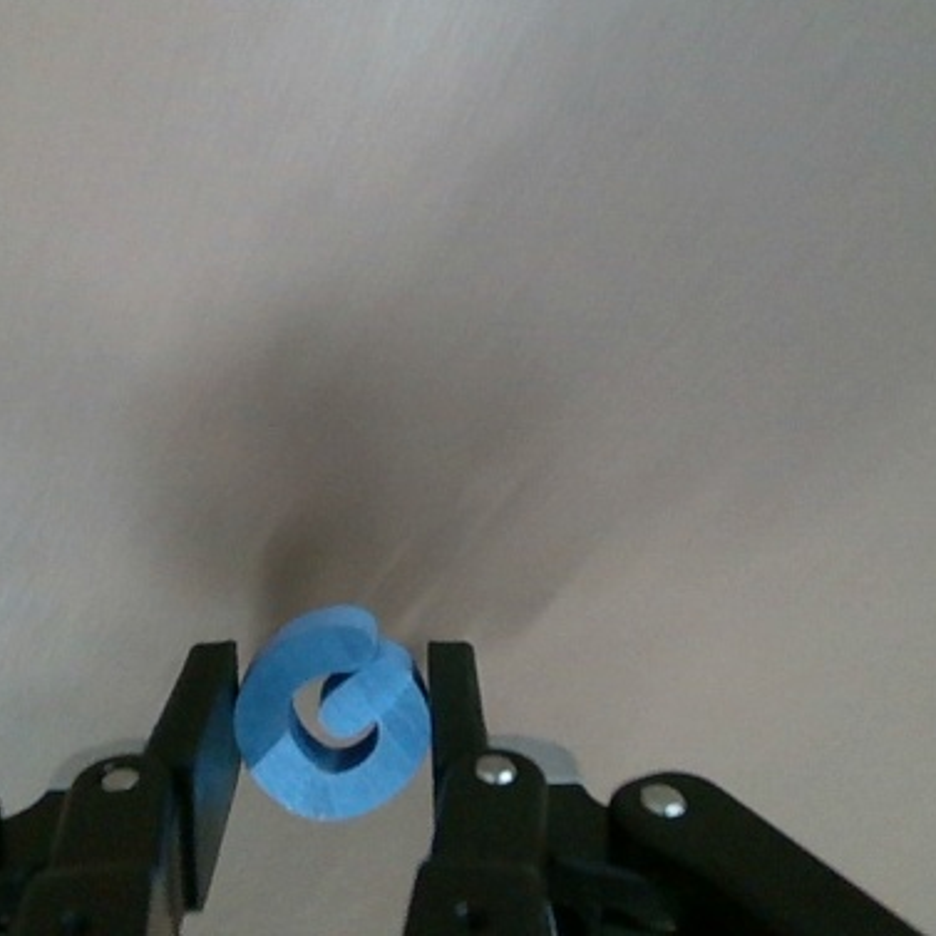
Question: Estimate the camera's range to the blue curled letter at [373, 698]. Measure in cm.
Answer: 14.7 centimetres

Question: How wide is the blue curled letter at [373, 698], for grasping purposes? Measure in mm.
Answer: 30 millimetres

